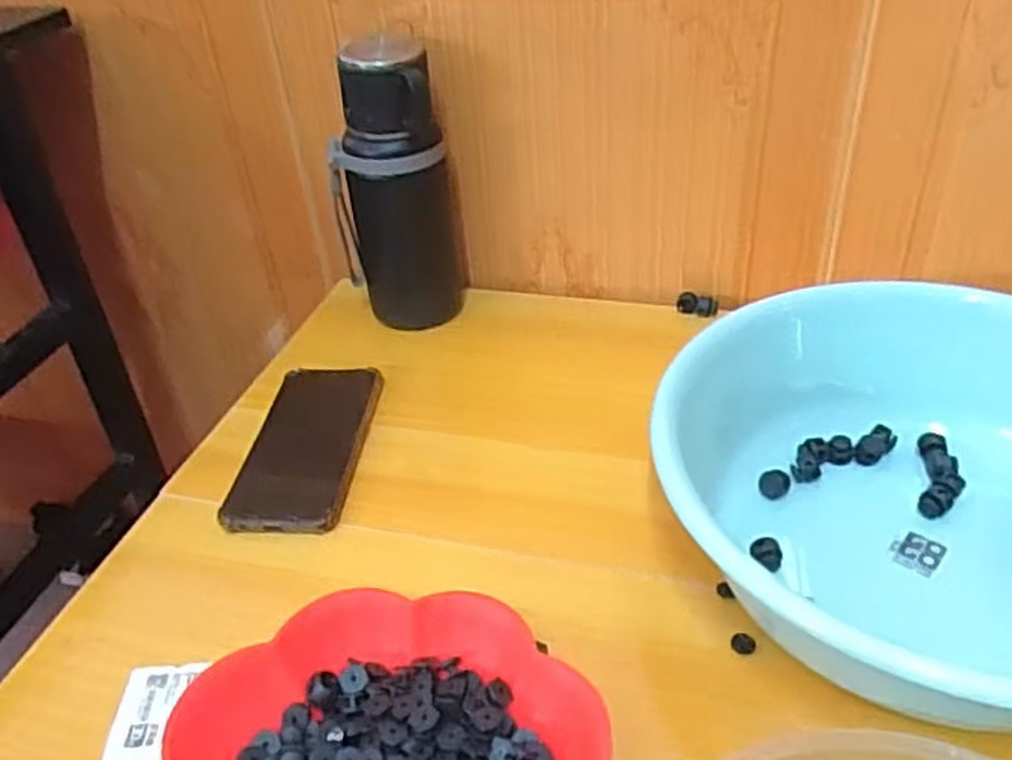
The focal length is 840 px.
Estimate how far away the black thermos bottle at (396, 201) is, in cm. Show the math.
Edge pixels: (367, 37), (416, 331)
True size across the view ≈ 24.4 cm
Size in pixels = √((416 - 367)² + (331 - 37)²) = 298 px
Distance = focal length × true size / size in pixels = 840 × 24.4 / 298 = 68.8 cm
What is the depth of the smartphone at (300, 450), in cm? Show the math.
Edge pixels: (327, 369), (273, 532)
True size across the view ≈ 12.2 cm
Size in pixels = √((327 - 273)² + (532 - 369)²) = 172 px
Distance = focal length × true size / size in pixels = 840 × 12.2 / 172 = 59.6 cm
